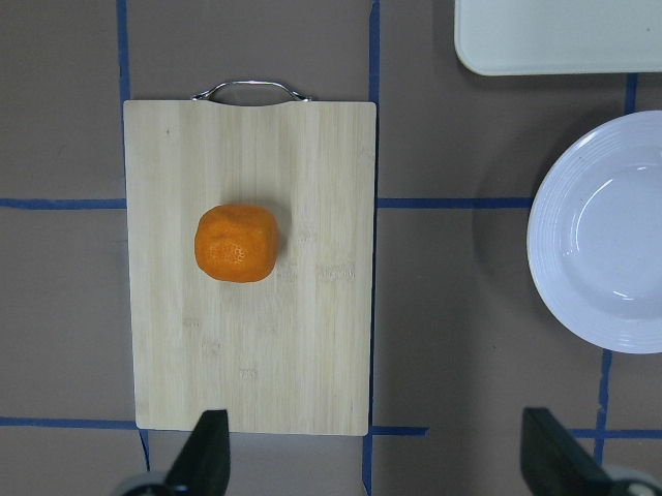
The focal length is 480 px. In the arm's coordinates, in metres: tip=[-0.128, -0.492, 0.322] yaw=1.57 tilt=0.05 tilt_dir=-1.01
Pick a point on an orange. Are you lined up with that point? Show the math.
Orange: pixel (238, 243)
Where the gripper would land: (360, 266)
Offset right in the image ≈ -0.104 m
Offset up in the image ≈ 0.030 m
Image right, in the arm's axes = (cos(yaw), sin(yaw)) = (cos(1.57), sin(1.57)) = (0.001, 1.000)
Image up, in the arm's axes = (-sin(yaw), cos(yaw)) = (-1.000, 0.001)
Move = offset right * image right + offset up * image up = -0.104 * (0.001, 1.000) + 0.030 * (-1.000, 0.001) = (-0.030, -0.104) m
Goal = tip + move = (-0.128, -0.492) + (-0.030, -0.104) = (-0.158, -0.596) m
Distance to move = sqrt((-0.030)^2 + (-0.104)^2) = 0.108 m
Lined up (within 0.02 m)? 0.108 >= 0.02, so no
